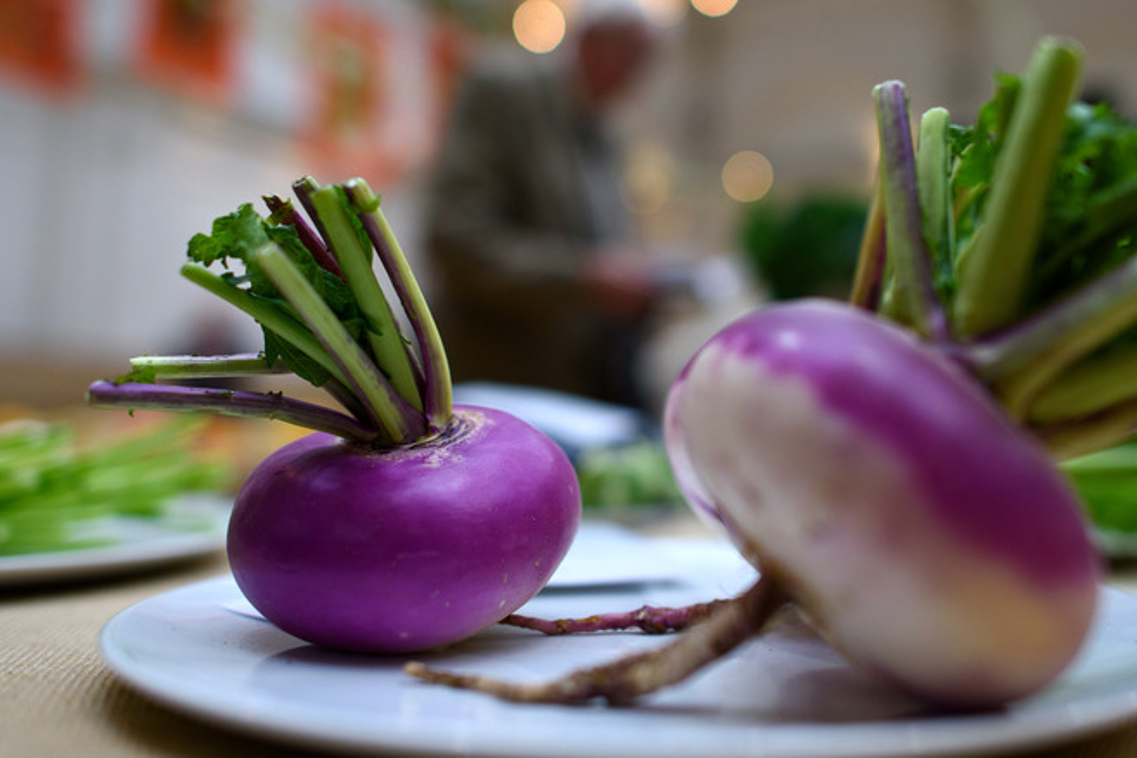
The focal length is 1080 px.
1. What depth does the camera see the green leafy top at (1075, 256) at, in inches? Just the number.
8.3
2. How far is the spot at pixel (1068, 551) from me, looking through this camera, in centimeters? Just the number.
17.9
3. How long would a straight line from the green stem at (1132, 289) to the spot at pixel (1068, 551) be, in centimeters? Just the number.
4.6
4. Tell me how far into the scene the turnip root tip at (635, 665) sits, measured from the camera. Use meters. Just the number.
0.190
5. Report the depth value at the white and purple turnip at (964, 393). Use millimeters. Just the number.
183
